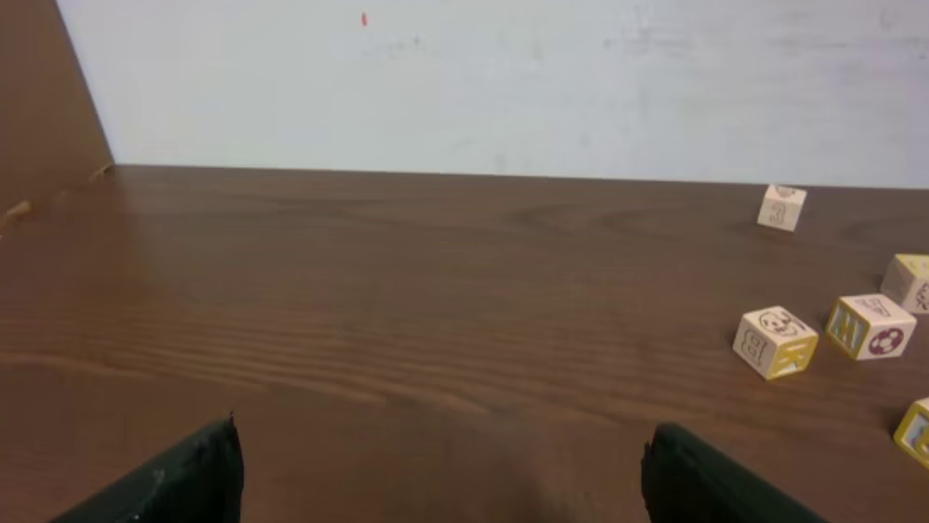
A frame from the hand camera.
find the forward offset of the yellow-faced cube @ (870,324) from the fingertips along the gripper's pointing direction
20.6 cm
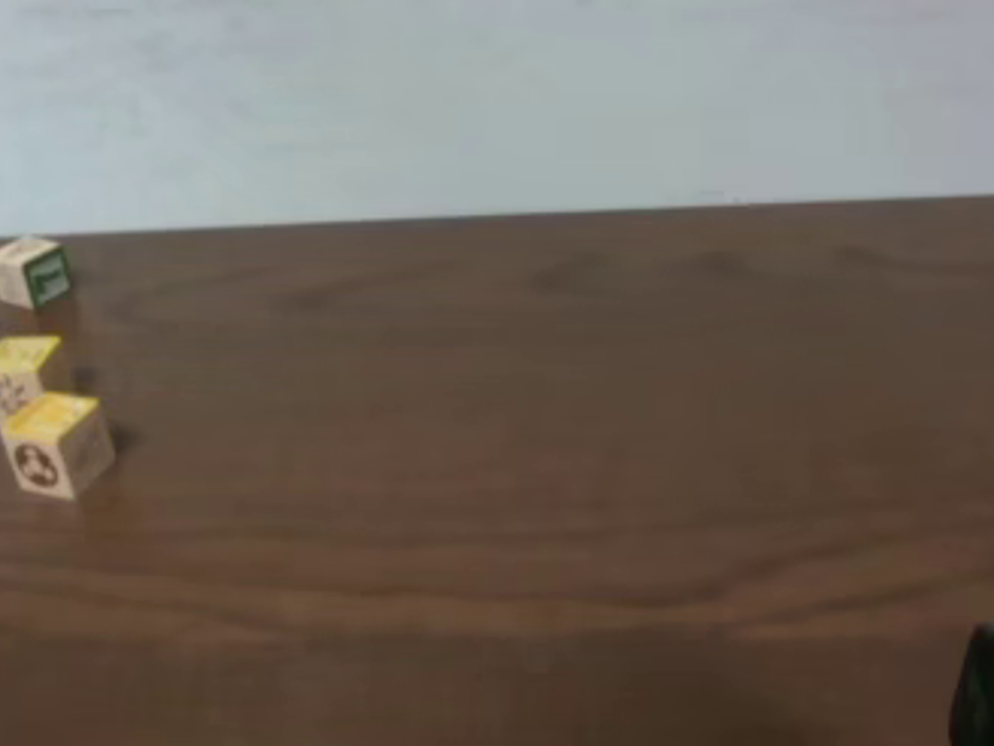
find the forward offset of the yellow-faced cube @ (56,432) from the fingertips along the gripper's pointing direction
27.1 cm
